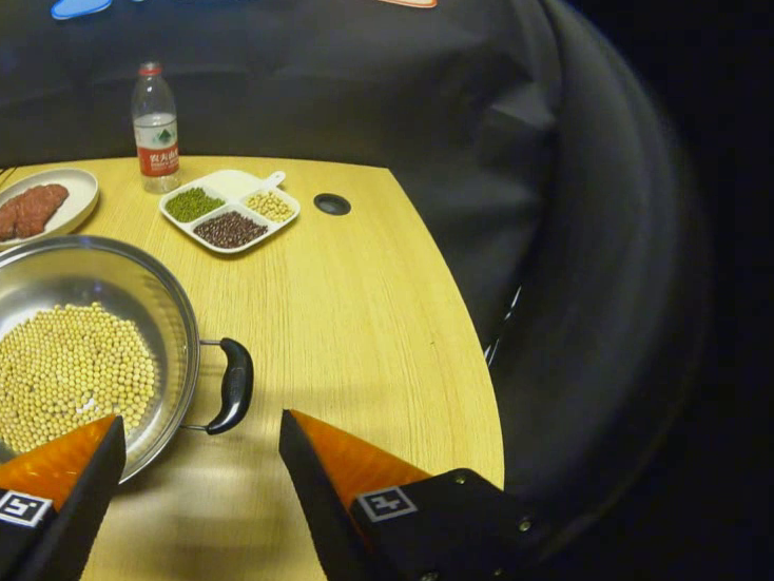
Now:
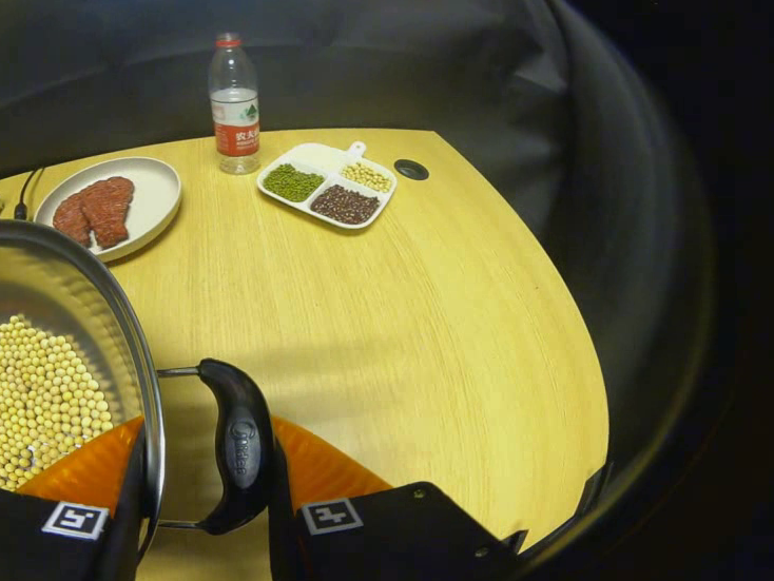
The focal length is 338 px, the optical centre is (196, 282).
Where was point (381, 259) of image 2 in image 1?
[243, 286]
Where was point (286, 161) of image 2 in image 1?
[198, 185]
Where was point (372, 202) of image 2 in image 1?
[259, 231]
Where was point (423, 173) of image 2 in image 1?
[344, 209]
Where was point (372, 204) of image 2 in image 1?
[258, 232]
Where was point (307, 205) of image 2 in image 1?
[192, 226]
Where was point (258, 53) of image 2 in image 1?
[192, 80]
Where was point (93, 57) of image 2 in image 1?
[60, 76]
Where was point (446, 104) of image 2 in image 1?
[403, 139]
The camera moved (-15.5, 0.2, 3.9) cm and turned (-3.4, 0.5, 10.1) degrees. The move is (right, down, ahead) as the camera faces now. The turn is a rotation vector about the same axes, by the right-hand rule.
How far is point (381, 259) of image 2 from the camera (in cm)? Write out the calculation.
In image 1: (243, 286)
Lens distortion: too large to triangulate
Depth by eye ≈ 32.4 cm
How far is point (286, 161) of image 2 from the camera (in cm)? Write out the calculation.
In image 1: (198, 185)
Lens distortion: too large to triangulate
Depth by eye ≈ 43.5 cm
